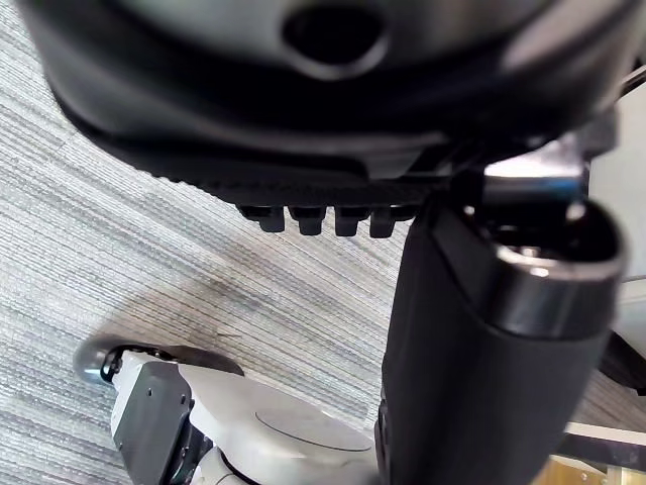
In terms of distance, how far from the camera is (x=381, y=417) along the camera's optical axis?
0.084 metres

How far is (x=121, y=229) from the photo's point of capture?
40.1cm

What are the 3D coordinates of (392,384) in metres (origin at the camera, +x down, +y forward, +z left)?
(0.027, 0.063, -0.012)

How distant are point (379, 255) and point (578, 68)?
1.746 ft

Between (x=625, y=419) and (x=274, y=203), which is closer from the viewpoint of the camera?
(x=274, y=203)

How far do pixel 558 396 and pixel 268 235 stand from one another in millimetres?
456

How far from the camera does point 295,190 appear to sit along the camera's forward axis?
68mm

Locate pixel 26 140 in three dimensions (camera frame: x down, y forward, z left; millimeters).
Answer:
(-150, 375, 395)

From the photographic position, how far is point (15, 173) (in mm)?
367

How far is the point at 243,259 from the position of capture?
0.454 meters

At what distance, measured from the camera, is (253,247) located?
0.463m

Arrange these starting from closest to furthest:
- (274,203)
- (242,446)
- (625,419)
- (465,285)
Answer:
(465,285), (274,203), (242,446), (625,419)

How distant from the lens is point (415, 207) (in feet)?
0.257

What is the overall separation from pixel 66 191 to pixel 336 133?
1.612 ft

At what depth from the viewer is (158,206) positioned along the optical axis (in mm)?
420

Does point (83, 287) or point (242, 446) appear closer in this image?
point (242, 446)

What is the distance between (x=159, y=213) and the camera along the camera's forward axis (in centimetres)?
41.9

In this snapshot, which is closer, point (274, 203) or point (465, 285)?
point (465, 285)

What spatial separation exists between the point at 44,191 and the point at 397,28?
1.680ft

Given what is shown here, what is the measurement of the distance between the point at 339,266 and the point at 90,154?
1.273 ft

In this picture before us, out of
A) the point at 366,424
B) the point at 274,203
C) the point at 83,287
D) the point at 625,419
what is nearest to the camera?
the point at 274,203

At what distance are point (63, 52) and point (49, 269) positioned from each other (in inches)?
18.30

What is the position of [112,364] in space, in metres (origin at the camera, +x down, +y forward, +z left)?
(0.123, 0.349, 0.260)
